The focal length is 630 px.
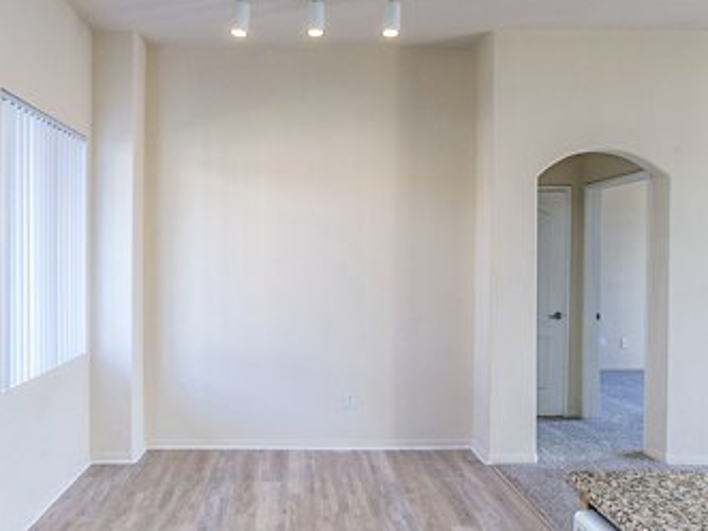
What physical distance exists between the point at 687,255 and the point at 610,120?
1.07m

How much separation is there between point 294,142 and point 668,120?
103 inches

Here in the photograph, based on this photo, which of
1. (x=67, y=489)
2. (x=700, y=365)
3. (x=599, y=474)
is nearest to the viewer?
(x=599, y=474)

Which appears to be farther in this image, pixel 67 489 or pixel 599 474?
pixel 67 489

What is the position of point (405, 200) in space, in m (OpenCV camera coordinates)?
(0.38, -0.49, 4.74)

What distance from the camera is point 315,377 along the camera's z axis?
185 inches

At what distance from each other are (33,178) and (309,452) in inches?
105

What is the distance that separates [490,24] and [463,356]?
2366 mm

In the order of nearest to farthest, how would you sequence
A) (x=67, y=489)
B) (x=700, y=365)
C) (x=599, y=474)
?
(x=599, y=474)
(x=67, y=489)
(x=700, y=365)

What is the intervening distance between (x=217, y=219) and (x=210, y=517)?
2.12m

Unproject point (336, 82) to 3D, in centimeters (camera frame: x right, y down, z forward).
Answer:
(-14, -137, 467)

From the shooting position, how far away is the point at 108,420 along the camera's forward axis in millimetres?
4273

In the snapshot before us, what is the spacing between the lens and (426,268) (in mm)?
4765

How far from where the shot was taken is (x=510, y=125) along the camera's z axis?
437cm

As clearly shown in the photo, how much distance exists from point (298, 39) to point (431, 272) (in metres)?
1.97

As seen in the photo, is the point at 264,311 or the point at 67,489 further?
the point at 264,311

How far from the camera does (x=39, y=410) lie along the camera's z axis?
338 cm

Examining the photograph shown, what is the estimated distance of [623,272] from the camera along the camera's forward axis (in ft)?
27.2

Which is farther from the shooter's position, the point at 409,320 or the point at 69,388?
the point at 409,320

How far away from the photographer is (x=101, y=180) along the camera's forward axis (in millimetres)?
4245

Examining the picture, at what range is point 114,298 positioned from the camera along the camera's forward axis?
4.25 meters

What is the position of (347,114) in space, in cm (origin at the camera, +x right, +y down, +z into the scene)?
(-6, -113, 468)

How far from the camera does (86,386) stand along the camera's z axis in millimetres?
4171
